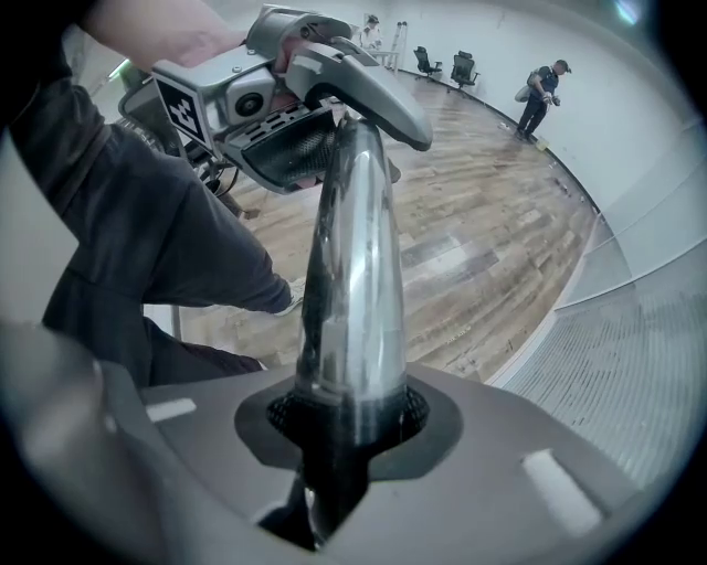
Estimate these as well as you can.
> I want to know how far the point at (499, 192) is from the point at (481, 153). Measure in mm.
634 mm
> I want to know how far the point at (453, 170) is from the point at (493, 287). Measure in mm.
1005 mm
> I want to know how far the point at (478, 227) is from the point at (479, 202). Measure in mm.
271 mm
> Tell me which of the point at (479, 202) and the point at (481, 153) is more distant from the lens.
The point at (481, 153)
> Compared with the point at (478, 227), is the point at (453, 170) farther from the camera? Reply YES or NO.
YES
